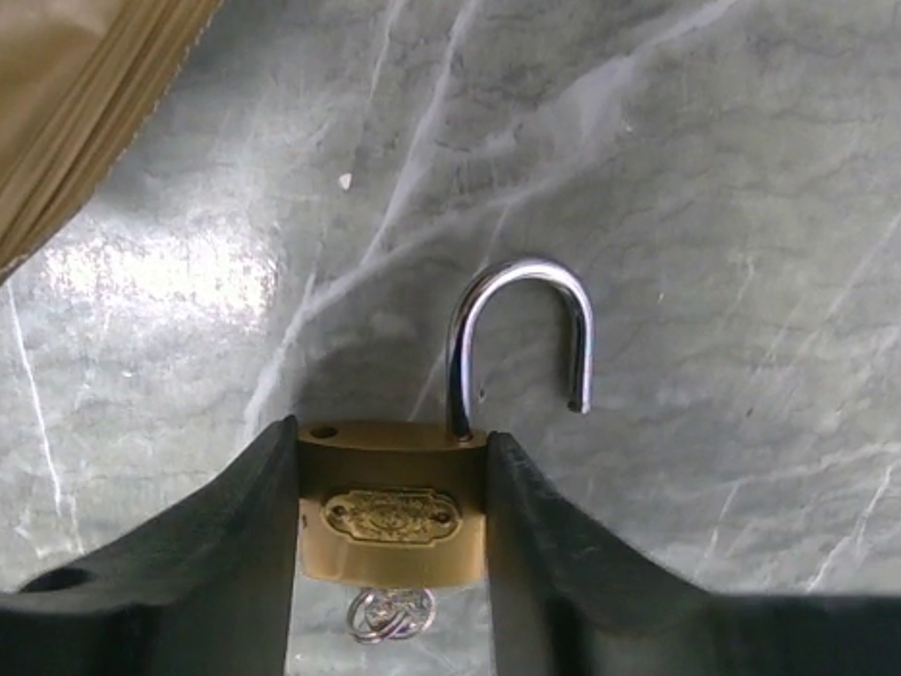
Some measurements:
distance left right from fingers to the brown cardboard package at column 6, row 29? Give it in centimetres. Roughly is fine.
4 centimetres left
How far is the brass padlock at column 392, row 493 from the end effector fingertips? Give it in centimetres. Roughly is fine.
1 centimetre
